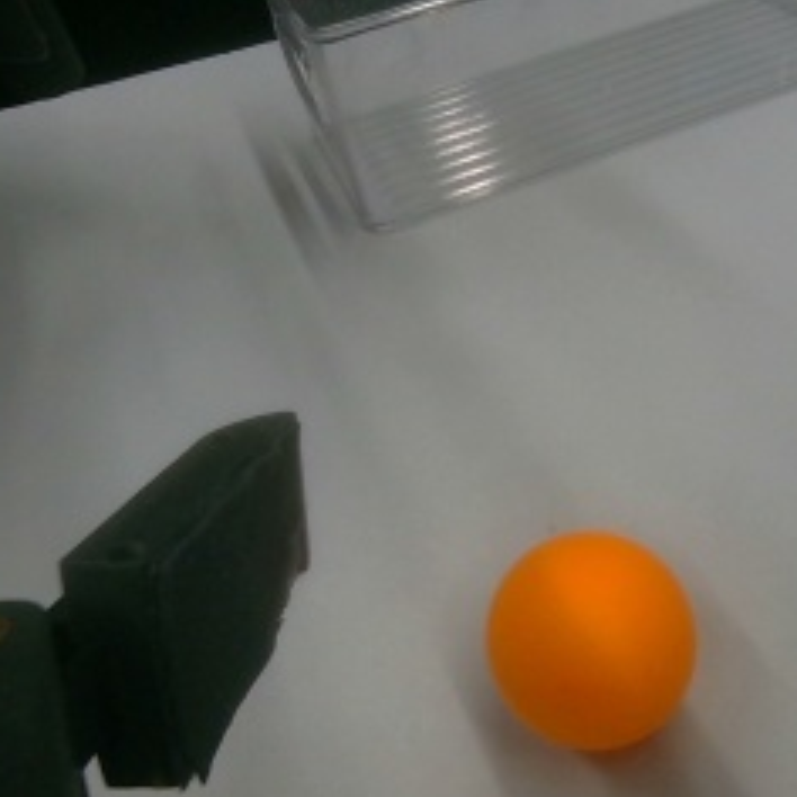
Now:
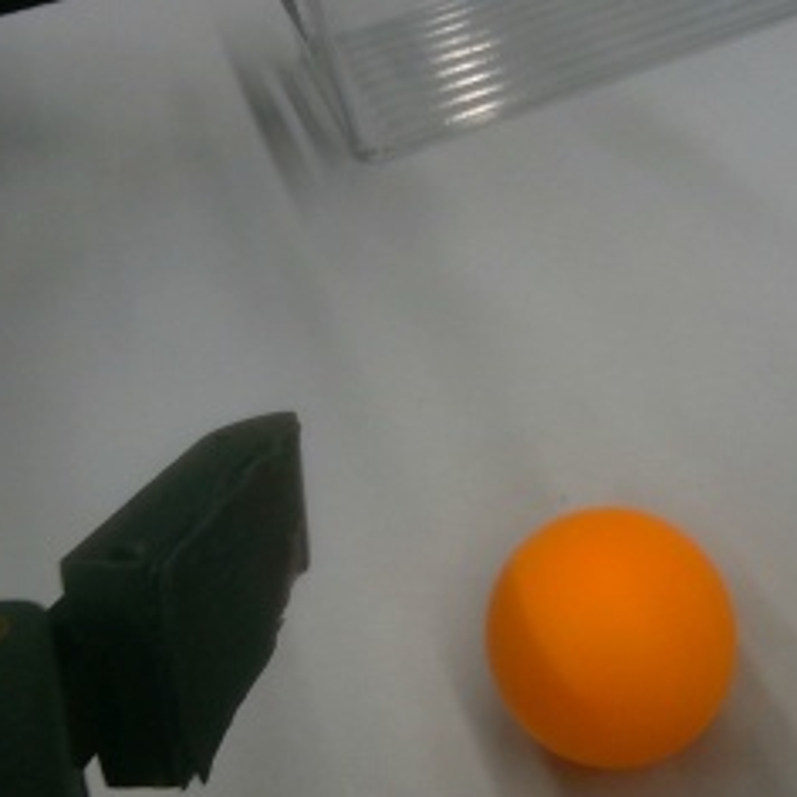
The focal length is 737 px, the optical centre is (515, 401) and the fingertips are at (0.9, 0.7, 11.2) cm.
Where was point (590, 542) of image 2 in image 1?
[574, 558]
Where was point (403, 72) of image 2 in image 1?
[407, 152]
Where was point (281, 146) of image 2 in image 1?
[298, 220]
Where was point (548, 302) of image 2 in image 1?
[538, 354]
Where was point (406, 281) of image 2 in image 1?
[411, 338]
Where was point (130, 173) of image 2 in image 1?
[161, 242]
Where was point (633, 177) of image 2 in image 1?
[613, 244]
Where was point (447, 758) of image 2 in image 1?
[451, 756]
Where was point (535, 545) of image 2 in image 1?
[527, 562]
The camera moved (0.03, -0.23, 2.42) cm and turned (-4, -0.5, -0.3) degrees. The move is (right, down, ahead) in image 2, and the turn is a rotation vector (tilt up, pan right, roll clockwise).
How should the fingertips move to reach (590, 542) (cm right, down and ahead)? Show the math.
Match in image 1: (574, 558)
Lens distortion: small
Without the rotation = (574, 558) rotated by (4, 0.5, 0.3) degrees = (579, 505)
Parallax in y = 505 - 542 = -37 px
Pixels from centre = 505 - 401 = 104 px
Depth = (focal length × move down - pixels from centre × move ahead) / parallax = (737 × (-0.23) - 104 × 2.42) / (-37) = (-169.51 - 251.68) / (-37) = -421.19 / (-37) = 11.4 cm
Right of the camera = (x - centre x) × depth / focal length = (590 - 515) × 11.4 / 737 = 1.2 cm
Down from the camera = (y - centre y) × depth / focal length = (542 - 401) × 11.4 / 737 = 2.2 cm
From the fingertips = (right, down, depth) - fingertips = (1.2, 2.2, 11.4) - (0.9, 0.7, 11.2) = (0.3, 1.5, 0.2) cm
Between the fingers? maybe
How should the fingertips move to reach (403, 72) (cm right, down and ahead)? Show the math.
Match in image 1: (407, 152)
Lens distortion: small
Without the rotation = (407, 152) rotated by (4, 0.5, 0.3) degrees = (412, 93)
Parallax in y = 93 - 72 = 21 px
Pixels from centre = 93 - 401 = -308 px
Depth = (focal length × move down - pixels from centre × move ahead) / parallax = (737 × (-0.23) - (-308) × 2.42) / 21 = (-169.51 - (-745.36)) / 21 = 575.85 / 21 = 27.4 cm
Right of the camera = (x - centre x) × depth / focal length = (403 - 515) × 27.4 / 737 = -4.2 cm
Down from the camera = (y - centre y) × depth / focal length = (72 - 401) × 27.4 / 737 = -12.2 cm
From the fingertips = (right, down, depth) - fingertips = (-4.2, -12.2, 27.4) - (0.9, 0.7, 11.2) = (-5.1, -12.9, 16.2) cm
Between the fingers? no
